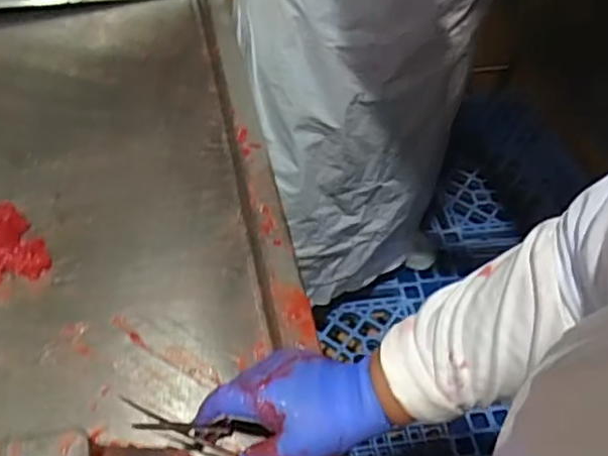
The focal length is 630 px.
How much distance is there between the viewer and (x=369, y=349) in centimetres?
134.1

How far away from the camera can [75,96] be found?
0.83m

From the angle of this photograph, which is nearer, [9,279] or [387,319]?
[9,279]

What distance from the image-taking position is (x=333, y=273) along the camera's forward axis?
1206 mm

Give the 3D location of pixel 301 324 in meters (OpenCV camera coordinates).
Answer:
(-0.002, 0.094, 0.616)

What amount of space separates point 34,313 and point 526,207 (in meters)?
1.23

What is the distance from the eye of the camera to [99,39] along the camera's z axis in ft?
2.91

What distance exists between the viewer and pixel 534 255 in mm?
441

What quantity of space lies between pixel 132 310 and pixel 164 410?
11.8 centimetres

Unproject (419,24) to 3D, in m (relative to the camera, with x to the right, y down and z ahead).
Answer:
(0.147, -0.258, 0.820)

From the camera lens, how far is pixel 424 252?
139.1cm

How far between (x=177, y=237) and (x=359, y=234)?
0.49 meters

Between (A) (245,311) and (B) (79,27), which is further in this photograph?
(B) (79,27)

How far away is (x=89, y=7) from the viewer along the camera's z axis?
0.94 m

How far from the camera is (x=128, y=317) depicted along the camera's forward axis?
0.64m

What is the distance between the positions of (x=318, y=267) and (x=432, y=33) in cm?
48.0

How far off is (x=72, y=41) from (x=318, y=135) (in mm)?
375

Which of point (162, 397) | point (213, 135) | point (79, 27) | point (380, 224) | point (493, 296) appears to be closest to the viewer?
point (493, 296)

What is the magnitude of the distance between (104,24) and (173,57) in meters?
0.12

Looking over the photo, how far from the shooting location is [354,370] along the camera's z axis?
538 mm

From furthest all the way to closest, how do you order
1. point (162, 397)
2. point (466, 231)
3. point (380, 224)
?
point (466, 231)
point (380, 224)
point (162, 397)

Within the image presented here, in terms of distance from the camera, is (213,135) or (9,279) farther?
(213,135)

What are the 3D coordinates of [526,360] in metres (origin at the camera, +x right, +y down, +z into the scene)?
(0.153, 0.092, 0.446)
